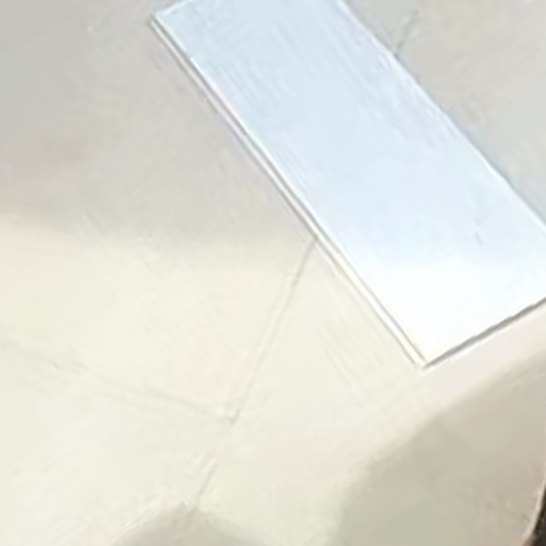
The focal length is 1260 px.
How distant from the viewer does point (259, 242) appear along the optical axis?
1.235 metres

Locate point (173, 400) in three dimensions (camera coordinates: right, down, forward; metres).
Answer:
(-0.089, 0.114, 1.128)

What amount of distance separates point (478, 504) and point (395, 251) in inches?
10.15

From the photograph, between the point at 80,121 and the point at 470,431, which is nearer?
the point at 470,431

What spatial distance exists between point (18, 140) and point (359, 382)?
17.17 inches

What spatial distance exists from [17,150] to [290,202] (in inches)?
11.08

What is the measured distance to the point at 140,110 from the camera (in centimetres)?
132.7

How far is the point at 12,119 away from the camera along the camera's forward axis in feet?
4.237

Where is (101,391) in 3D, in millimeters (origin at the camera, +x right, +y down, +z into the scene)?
(-156, 108, 1138)

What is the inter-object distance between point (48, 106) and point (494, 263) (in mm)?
479

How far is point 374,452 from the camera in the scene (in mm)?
1109

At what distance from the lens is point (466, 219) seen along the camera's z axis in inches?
48.65

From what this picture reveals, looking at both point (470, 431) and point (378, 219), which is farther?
point (378, 219)

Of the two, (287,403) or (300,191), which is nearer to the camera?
(287,403)

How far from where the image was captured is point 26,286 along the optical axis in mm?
1202

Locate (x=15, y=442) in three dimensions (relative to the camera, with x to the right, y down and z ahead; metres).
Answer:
(-0.229, 0.150, 1.103)

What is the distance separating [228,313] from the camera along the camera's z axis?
118.2 centimetres

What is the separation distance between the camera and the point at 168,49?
1.365 metres

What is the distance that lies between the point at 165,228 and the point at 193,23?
250mm

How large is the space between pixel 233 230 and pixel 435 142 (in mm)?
222

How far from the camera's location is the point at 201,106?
4.356ft
